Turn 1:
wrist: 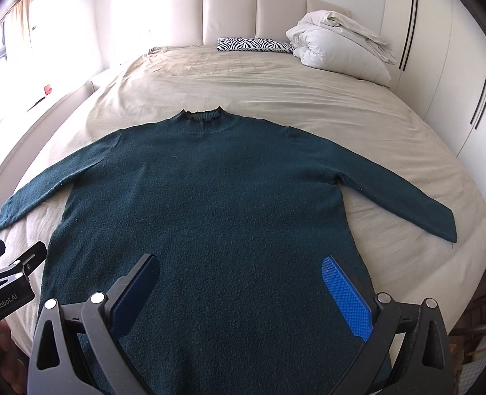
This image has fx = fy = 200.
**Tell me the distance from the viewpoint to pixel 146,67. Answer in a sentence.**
By my estimate, pixel 146,67 is 87.8 cm from the camera.

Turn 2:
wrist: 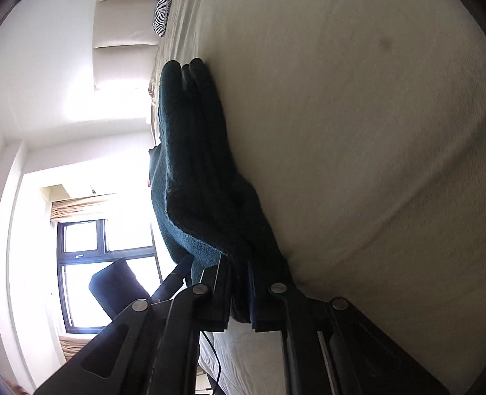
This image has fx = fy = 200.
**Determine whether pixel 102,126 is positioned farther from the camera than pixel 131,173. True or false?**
false

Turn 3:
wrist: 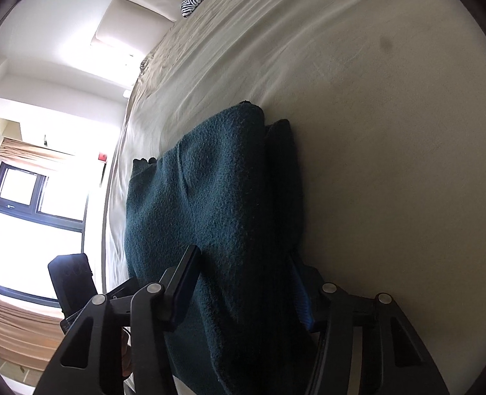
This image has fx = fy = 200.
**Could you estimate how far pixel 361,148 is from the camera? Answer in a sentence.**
Measured from the camera, pixel 361,148 is 14.1 cm away.

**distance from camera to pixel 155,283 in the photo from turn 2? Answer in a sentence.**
The distance from the camera to pixel 155,283 in the photo from turn 2 comes out to 228.9 cm.

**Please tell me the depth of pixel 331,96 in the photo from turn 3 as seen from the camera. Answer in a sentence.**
Relative to the camera, pixel 331,96 in the photo from turn 3 sits at a depth of 16.5 cm.

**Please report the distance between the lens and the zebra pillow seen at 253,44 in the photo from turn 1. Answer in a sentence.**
The camera sees the zebra pillow seen at 253,44 in the photo from turn 1 at a depth of 114.8 cm.

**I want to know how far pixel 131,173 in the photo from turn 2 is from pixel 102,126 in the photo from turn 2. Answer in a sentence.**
From pixel 131,173 in the photo from turn 2 to pixel 102,126 in the photo from turn 2 it is 75.4 cm.

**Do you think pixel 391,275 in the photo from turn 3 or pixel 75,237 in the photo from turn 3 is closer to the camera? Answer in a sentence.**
Of the two, pixel 391,275 in the photo from turn 3 and pixel 75,237 in the photo from turn 3, the one nearest the camera is pixel 391,275 in the photo from turn 3.

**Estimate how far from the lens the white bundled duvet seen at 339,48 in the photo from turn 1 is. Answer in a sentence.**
Relative to the camera, the white bundled duvet seen at 339,48 in the photo from turn 1 sits at a depth of 76.9 cm.

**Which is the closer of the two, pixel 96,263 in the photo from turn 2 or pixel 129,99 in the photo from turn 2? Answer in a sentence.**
Pixel 96,263 in the photo from turn 2 and pixel 129,99 in the photo from turn 2 differ in depth, and the closer of them is pixel 129,99 in the photo from turn 2.

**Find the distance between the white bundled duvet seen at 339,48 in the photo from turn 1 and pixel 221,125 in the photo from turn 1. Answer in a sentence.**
Measured in 3D, the distance from the white bundled duvet seen at 339,48 in the photo from turn 1 to pixel 221,125 in the photo from turn 1 is 95.9 cm.

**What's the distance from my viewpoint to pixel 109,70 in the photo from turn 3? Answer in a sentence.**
Pixel 109,70 in the photo from turn 3 is at a depth of 139.1 cm.

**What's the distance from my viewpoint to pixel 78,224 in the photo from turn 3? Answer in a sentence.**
The camera sees pixel 78,224 in the photo from turn 3 at a depth of 185.9 cm.

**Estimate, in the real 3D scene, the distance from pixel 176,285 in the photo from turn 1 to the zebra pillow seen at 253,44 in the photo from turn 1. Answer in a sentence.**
The distance from pixel 176,285 in the photo from turn 1 to the zebra pillow seen at 253,44 in the photo from turn 1 is 155.7 cm.

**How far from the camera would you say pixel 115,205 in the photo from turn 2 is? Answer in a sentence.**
Relative to the camera, pixel 115,205 in the photo from turn 2 sits at a depth of 241.2 cm.

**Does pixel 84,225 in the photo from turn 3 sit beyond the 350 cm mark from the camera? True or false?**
false

